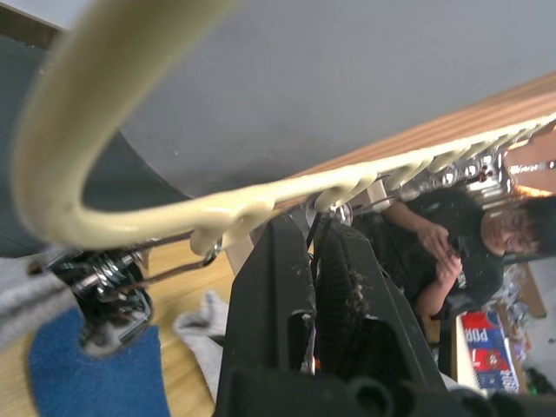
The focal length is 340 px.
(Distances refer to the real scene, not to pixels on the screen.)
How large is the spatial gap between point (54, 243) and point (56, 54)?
0.036 meters

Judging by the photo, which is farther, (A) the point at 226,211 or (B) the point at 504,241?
(B) the point at 504,241

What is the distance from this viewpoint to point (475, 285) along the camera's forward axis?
3.377 feet

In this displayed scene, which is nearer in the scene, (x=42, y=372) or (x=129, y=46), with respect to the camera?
(x=129, y=46)

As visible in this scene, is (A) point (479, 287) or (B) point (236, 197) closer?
(B) point (236, 197)

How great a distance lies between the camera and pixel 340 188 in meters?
0.089

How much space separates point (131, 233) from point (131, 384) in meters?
0.268

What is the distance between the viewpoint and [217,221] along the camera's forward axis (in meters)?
0.067

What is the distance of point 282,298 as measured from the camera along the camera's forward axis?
0.063m

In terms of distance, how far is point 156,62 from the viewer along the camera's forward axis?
0.054m

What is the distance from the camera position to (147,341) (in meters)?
0.297

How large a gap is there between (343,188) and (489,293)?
1149 mm

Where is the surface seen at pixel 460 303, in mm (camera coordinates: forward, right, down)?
(1035, 555, 292)

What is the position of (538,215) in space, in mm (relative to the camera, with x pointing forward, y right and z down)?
(899, 693, 20)

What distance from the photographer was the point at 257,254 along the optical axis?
0.252ft

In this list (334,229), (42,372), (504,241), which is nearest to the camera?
(334,229)

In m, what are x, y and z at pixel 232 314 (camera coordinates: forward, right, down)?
(0.065, -0.009, 0.020)

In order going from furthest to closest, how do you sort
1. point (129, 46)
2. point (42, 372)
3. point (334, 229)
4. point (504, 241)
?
point (504, 241) → point (42, 372) → point (334, 229) → point (129, 46)

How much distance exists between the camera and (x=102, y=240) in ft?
0.219

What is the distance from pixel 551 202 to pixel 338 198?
1070 mm

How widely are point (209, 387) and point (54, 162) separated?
1.060 feet

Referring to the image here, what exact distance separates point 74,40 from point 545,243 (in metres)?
1.120

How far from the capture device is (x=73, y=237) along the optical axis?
0.212ft
